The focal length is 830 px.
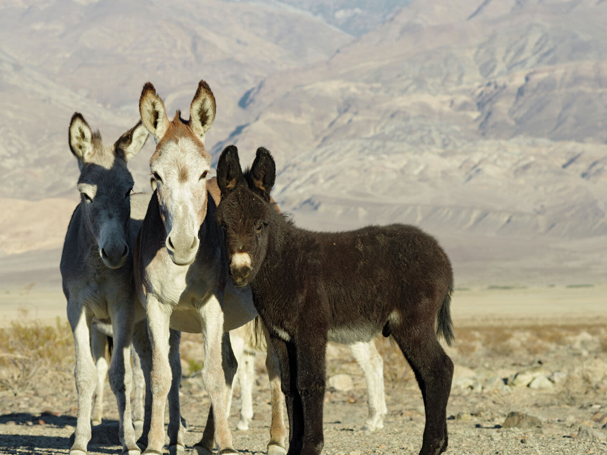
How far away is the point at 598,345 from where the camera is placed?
32.2 meters

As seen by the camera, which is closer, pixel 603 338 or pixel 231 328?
pixel 231 328

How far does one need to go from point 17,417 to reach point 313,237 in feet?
26.8

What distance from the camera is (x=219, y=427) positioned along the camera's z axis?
7.99m

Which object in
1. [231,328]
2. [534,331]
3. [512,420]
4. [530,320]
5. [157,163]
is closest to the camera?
[157,163]

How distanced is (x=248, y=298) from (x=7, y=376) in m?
11.7

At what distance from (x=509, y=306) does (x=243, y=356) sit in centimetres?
6172

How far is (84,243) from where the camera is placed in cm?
863

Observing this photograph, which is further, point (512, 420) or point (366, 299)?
point (512, 420)

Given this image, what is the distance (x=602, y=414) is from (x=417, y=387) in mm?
6744

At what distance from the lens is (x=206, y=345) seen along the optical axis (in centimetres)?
790

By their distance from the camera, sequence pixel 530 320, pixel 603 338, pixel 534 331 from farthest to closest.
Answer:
pixel 530 320
pixel 534 331
pixel 603 338

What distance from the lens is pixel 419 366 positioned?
26.2 ft

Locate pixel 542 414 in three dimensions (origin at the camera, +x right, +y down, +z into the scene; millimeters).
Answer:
(3950, 3095, 13820)

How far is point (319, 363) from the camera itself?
25.1 feet

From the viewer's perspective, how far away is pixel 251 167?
306 inches

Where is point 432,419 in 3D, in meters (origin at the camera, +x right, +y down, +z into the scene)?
(1.26, 1.87, 8.11)

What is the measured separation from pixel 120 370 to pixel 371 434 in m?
4.35

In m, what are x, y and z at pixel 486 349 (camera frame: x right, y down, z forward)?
(6.59, 4.41, 30.19)

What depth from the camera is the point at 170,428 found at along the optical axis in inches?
366

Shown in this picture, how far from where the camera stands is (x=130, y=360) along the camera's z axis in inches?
379

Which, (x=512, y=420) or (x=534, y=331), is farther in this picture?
(x=534, y=331)

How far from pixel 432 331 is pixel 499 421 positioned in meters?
5.35
